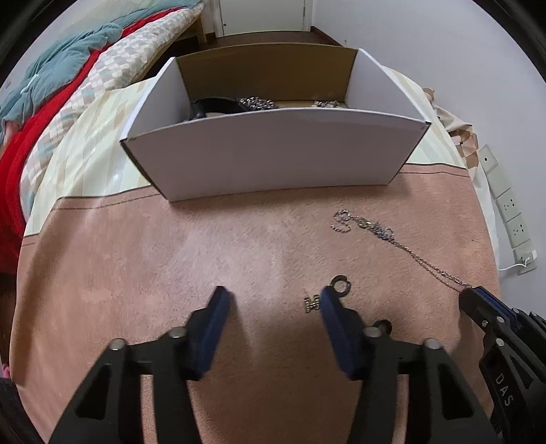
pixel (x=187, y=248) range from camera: 139 mm.
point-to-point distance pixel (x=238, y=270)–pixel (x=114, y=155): 176 mm.
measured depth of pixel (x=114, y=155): 169 mm.
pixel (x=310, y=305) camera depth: 122 mm.
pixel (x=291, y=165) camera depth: 133 mm.
